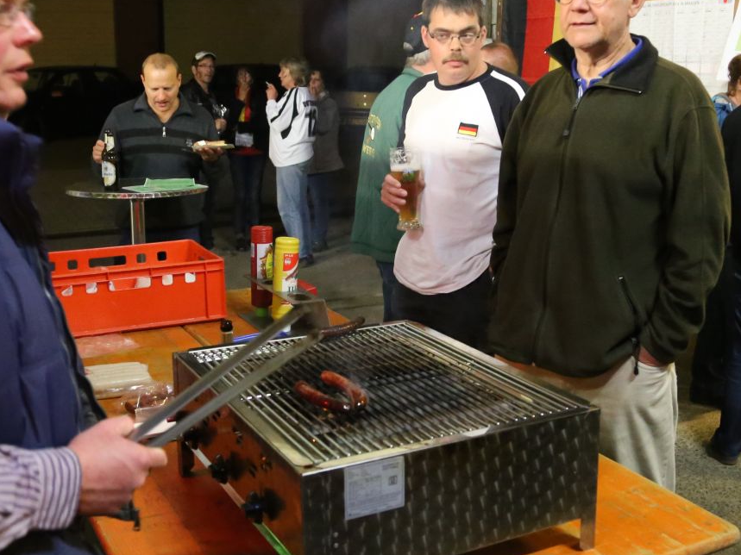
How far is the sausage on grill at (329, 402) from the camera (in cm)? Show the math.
Edge pixels: (301, 380), (363, 410)
Real size ≈ 12.5 cm
Size in pixels = √((363 - 301)² + (410 - 380)²) = 69 px
Focal length ≈ 920 px
Depth = focal length · real size / size in pixels = 920 · 12.5 / 69 = 166.7 cm
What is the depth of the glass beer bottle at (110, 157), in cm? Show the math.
Edge pixels: (107, 131), (110, 190)
Real size ≈ 29.4 cm
Size in pixels = √((110 - 107)² + (190 - 131)²) = 59 px
Depth = focal length · real size / size in pixels = 920 · 29.4 / 59 = 458.4 cm
